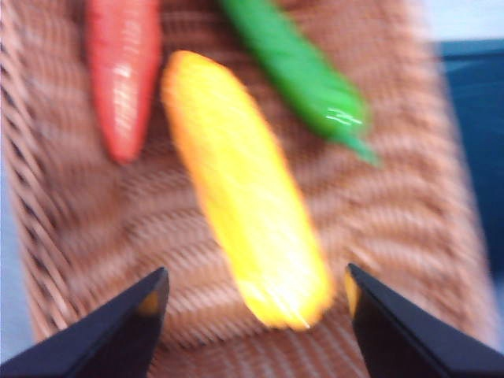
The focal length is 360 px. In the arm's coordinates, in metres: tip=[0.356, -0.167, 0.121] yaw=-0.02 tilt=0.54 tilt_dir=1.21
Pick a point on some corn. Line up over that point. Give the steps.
Corn: at (249, 196)
Going straight down, the gripper lands at: (242, 267)
Offset right in the picture ~ 0.002 m
Offset up in the picture ~ 0.033 m
Picture right, in the arm's axes = (cos(yaw), sin(yaw)) = (cos(-0.02), sin(-0.02)) = (1.000, -0.020)
Picture up, in the arm's axes = (-sin(yaw), cos(yaw)) = (0.020, 1.000)
Move = offset right * picture right + offset up * picture up = 0.002 * (1.000, -0.020) + 0.033 * (0.020, 1.000) = (0.003, 0.033) m
New position = tip + move = (0.356, -0.167) + (0.003, 0.033) = (0.359, -0.134) m
Distance to move = sqrt(0.003**2 + 0.033**2) = 0.033 m
Already lined up (within 0.02 m)? 0.033 >= 0.02, so no
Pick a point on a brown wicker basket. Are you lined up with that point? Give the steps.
Brown wicker basket: at (100, 222)
Going straight down, the gripper lands at: (242, 267)
Offset right in the picture ~ -0.067 m
Offset up in the picture ~ 0.022 m
Picture right, in the arm's axes = (cos(yaw), sin(yaw)) = (cos(-0.02), sin(-0.02)) = (1.000, -0.020)
Picture up, in the arm's axes = (-sin(yaw), cos(yaw)) = (0.020, 1.000)
Move = offset right * picture right + offset up * picture up = -0.067 * (1.000, -0.020) + 0.022 * (0.020, 1.000) = (-0.067, 0.023) m
New position = tip + move = (0.356, -0.167) + (-0.067, 0.023) = (0.289, -0.144) m
Distance to move = sqrt((-0.067)**2 + 0.023**2) = 0.071 m
Lined up (within 0.02 m)? 0.071 >= 0.02, so no
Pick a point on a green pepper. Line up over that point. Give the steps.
Green pepper: at (317, 92)
Going straight down, the gripper lands at: (242, 267)
Offset right in the picture ~ 0.043 m
Offset up in the picture ~ 0.094 m
Picture right, in the arm's axes = (cos(yaw), sin(yaw)) = (cos(-0.02), sin(-0.02)) = (1.000, -0.020)
Picture up, in the arm's axes = (-sin(yaw), cos(yaw)) = (0.020, 1.000)
Move = offset right * picture right + offset up * picture up = 0.043 * (1.000, -0.020) + 0.094 * (0.020, 1.000) = (0.045, 0.093) m
New position = tip + move = (0.356, -0.167) + (0.045, 0.093) = (0.401, -0.074) m
Distance to move = sqrt(0.045**2 + 0.093**2) = 0.103 m
Already lined up (within 0.02 m)? 0.103 >= 0.02, so no
